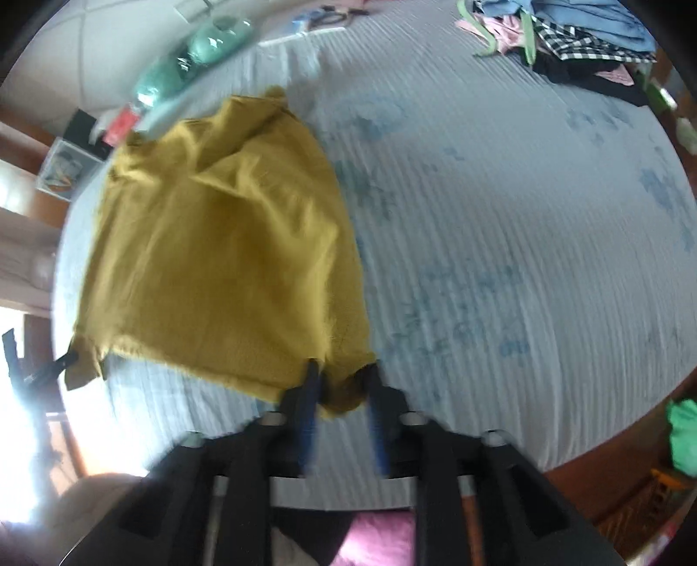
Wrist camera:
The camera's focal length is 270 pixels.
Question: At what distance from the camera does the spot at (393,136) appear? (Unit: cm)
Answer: 21.1cm

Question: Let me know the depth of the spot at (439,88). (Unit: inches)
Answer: 8.1in

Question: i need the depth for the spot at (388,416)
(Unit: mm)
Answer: 78mm

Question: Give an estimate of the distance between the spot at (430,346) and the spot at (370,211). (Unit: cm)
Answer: 11.3cm

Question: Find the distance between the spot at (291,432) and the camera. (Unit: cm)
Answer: 7.2cm

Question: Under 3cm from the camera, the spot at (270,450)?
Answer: No

